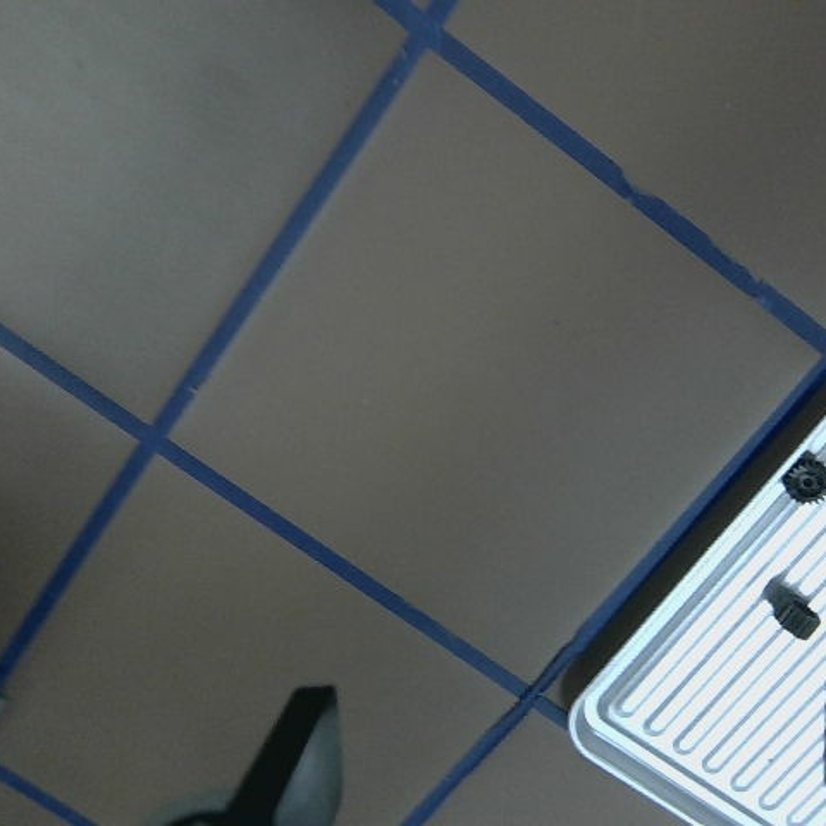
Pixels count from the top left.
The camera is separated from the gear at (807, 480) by 38.2 centimeters.
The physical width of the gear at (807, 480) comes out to 2.1 centimeters.
